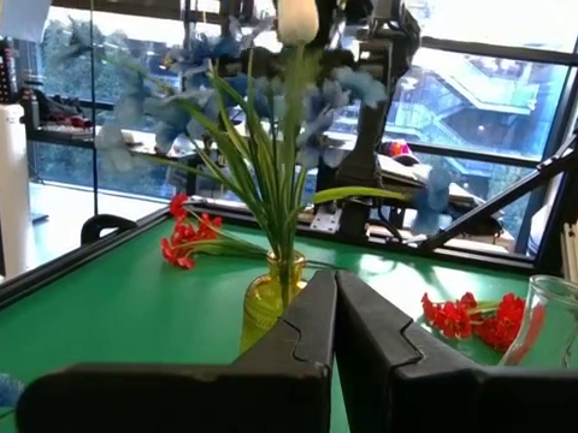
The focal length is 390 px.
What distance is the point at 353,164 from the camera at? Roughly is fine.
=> 2 feet
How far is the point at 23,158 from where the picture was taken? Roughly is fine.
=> 7 feet
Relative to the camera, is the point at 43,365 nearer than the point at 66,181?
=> Yes
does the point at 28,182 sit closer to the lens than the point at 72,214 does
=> Yes
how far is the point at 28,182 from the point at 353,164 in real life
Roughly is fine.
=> 7 feet
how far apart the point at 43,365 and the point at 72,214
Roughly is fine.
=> 11 feet
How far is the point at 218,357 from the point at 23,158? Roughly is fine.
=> 7 feet
